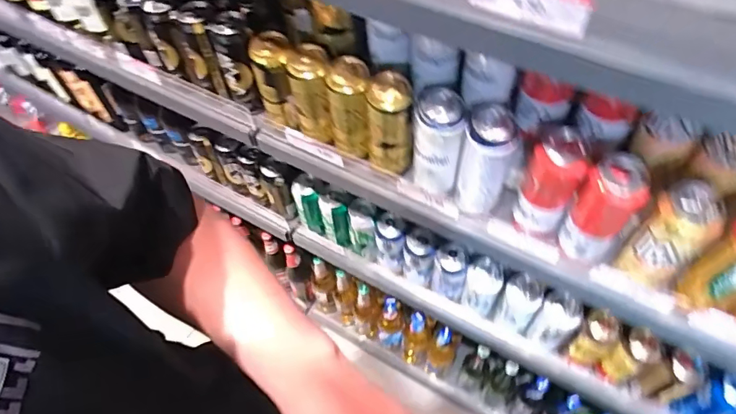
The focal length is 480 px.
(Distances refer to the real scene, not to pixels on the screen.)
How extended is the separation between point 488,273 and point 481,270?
14 mm

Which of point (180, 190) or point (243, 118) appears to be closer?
point (180, 190)

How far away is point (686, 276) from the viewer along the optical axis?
60.2 cm

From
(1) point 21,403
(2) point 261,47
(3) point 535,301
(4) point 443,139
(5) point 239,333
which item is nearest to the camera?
(1) point 21,403

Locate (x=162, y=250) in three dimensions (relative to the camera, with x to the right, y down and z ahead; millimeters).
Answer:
(-157, 33, 370)

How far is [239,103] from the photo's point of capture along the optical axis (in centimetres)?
84.7

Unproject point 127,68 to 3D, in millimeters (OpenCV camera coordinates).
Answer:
(-477, -275, 955)

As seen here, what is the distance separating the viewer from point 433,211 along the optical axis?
734 millimetres

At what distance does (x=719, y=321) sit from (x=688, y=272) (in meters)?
0.07

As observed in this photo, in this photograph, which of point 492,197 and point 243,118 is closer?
point 492,197

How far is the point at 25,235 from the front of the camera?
8.15 inches

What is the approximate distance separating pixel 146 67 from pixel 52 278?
2.697ft

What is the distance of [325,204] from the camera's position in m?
0.99

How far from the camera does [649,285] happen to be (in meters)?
0.61

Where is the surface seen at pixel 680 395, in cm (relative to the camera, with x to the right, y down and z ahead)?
(52.0, 31.4, 80.4)

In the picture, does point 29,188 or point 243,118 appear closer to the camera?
point 29,188

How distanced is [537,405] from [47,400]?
3.886 feet

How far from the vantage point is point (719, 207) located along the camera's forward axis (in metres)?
0.52

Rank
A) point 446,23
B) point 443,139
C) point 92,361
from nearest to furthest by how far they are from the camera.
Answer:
point 92,361 < point 446,23 < point 443,139

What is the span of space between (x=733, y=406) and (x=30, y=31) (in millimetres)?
1540

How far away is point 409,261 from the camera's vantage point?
95.4cm

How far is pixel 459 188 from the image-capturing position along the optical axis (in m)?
0.70

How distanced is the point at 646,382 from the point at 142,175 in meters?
0.88
